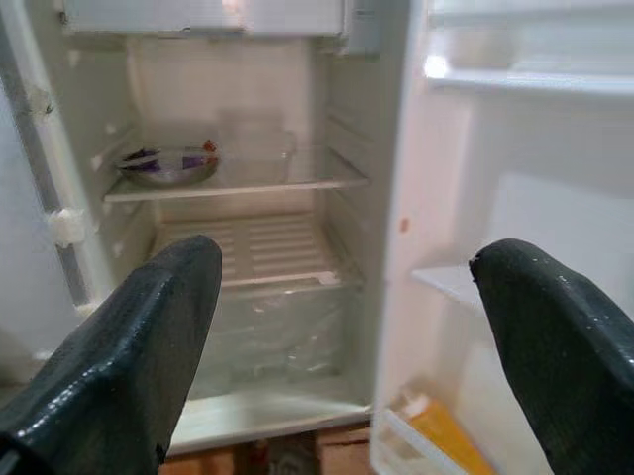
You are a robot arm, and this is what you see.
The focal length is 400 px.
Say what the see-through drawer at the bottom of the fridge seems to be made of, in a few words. clear plastic
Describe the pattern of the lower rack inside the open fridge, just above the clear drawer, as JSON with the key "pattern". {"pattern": "parallel slats"}
Quick one: the spot at (81, 157) or the small white fridge at (249, 248), which is farther out from the camera? The small white fridge at (249, 248)
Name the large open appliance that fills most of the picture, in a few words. a fridge
